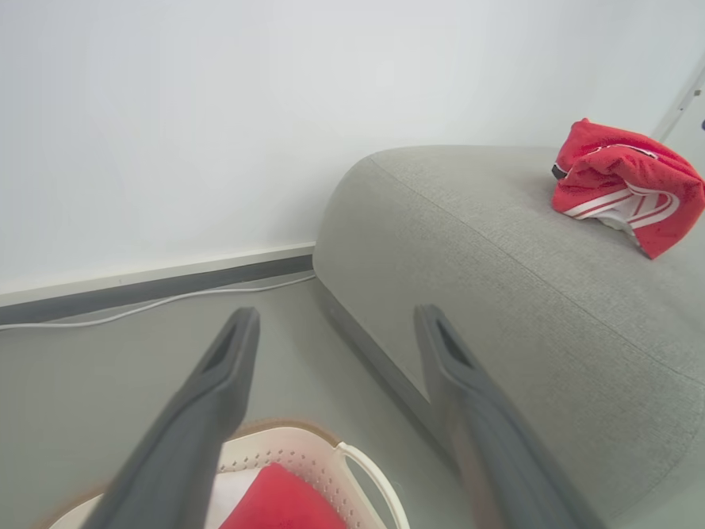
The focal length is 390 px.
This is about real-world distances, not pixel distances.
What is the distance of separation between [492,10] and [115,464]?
974mm

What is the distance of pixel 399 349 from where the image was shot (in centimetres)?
55.6

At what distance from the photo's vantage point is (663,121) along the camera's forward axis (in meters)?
1.33

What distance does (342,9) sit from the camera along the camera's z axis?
0.60 m

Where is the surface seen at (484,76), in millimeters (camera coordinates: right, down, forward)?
(288, -407, 858)

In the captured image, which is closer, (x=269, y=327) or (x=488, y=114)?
(x=269, y=327)

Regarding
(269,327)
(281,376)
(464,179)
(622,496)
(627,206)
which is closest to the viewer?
(622,496)

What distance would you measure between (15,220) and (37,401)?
0.25 meters

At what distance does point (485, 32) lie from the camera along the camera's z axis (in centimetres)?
77.7

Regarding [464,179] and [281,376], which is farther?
[281,376]

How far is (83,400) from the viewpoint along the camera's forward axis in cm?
51.9

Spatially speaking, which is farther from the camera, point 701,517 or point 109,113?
point 701,517

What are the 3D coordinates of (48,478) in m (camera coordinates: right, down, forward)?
(-0.364, 0.256, 0.428)

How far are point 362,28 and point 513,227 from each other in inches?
16.38

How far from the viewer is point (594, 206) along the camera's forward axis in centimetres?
46.9

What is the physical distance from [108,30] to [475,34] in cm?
63.6

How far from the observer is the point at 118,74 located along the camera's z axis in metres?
0.49

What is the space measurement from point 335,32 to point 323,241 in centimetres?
32.7

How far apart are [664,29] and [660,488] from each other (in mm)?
1301

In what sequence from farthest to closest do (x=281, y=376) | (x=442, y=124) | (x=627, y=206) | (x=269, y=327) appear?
(x=442, y=124)
(x=269, y=327)
(x=281, y=376)
(x=627, y=206)

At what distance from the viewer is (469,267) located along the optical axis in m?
0.46

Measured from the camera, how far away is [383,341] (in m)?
0.58

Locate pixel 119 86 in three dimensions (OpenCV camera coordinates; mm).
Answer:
(-300, -230, 498)
